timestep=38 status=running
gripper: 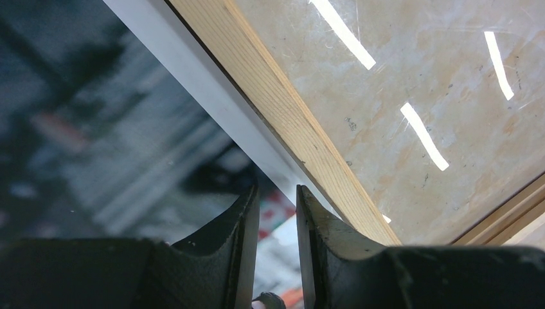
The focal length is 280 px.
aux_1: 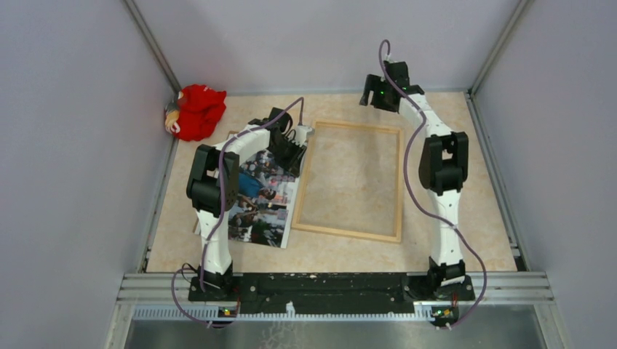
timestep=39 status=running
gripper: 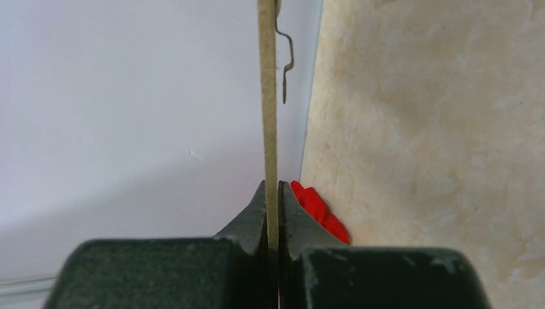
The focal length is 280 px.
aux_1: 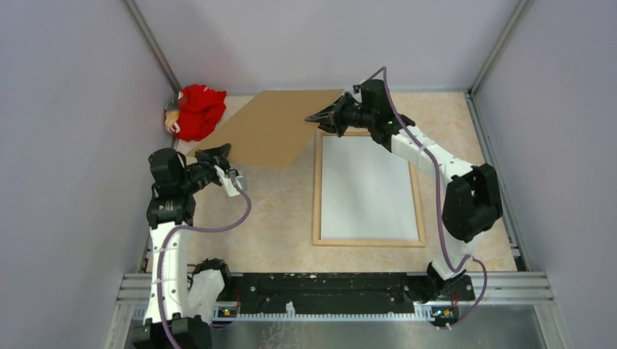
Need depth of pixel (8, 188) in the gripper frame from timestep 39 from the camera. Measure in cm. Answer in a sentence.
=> The camera is separated from pixel (8, 188) in the gripper frame from timestep 39 by 48.3 centimetres.
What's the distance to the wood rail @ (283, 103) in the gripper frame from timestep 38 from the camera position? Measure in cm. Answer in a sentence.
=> The distance from the camera to the wood rail @ (283, 103) in the gripper frame from timestep 38 is 13.5 centimetres.
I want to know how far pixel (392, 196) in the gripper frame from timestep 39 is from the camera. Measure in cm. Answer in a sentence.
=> Pixel (392, 196) in the gripper frame from timestep 39 appears at a camera distance of 41.9 centimetres.
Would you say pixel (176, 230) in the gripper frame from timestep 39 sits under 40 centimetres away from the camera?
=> No
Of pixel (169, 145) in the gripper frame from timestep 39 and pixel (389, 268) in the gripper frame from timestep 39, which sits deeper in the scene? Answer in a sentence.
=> Comparing pixel (169, 145) in the gripper frame from timestep 39 with pixel (389, 268) in the gripper frame from timestep 39, the object at greater depth is pixel (169, 145) in the gripper frame from timestep 39.
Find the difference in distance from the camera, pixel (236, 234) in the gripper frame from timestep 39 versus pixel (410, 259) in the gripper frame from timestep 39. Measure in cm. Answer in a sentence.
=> Pixel (236, 234) in the gripper frame from timestep 39 sits deeper in the scene than pixel (410, 259) in the gripper frame from timestep 39, by 5.0 centimetres.
